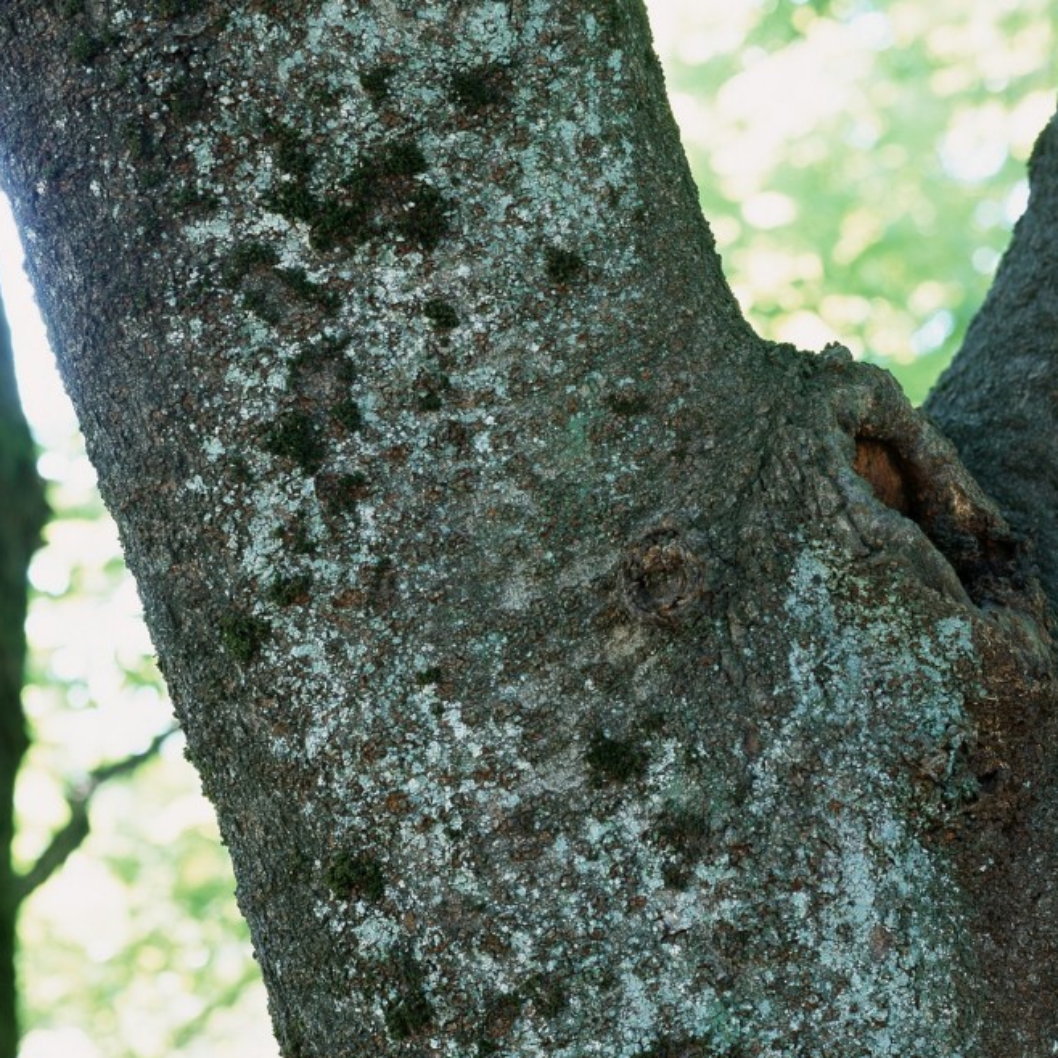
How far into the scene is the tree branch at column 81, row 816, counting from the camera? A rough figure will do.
~264 centimetres
